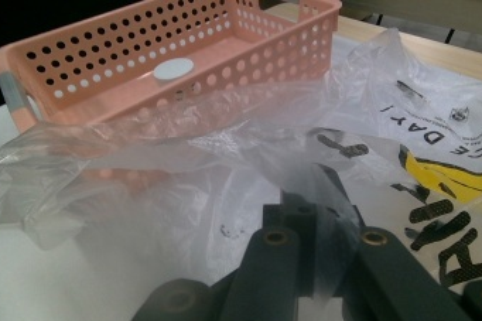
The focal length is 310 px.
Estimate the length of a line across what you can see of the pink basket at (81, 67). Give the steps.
Real size ≈ 30.1 cm
Edges: (2, 85), (337, 17)
Size in pixels = √((337 − 2)² + (85 − 17)²) = 342 px
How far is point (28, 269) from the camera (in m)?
0.228
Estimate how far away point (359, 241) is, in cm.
6.9
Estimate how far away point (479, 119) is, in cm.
26.7
